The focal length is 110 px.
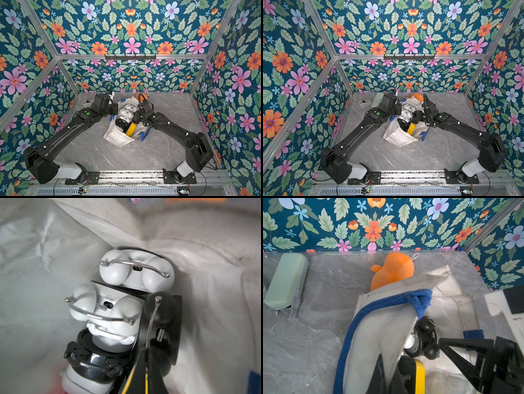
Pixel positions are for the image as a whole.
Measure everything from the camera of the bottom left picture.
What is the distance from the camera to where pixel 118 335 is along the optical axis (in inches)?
6.19

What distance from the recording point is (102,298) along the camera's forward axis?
0.17 m

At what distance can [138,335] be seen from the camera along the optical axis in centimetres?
13.1

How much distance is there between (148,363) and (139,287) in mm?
94

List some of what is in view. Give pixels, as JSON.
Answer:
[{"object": "black alarm clock", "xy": [165, 317]}]

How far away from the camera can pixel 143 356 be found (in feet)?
0.28

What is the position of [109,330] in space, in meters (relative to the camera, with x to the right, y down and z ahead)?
(-0.029, 0.046, 0.163)

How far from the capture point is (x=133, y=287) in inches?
6.23

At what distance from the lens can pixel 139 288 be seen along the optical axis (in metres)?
0.16

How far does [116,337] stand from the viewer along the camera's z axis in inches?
6.26

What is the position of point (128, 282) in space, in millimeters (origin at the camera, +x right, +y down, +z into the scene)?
(-2, -18, 158)

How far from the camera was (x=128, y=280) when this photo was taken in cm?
15.8
